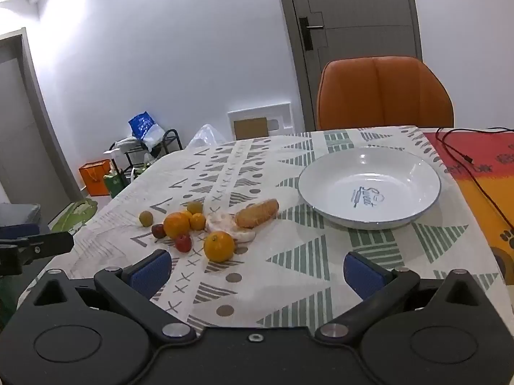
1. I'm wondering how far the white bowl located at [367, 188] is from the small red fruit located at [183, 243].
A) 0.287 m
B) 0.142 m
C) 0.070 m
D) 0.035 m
A
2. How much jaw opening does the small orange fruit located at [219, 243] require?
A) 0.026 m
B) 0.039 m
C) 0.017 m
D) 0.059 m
B
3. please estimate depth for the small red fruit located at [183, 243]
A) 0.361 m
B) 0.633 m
A
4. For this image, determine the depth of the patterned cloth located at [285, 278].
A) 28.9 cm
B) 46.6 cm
A
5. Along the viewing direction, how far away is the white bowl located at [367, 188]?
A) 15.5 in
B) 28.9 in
A
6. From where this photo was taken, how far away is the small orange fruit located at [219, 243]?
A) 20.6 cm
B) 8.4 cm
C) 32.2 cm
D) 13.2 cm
C
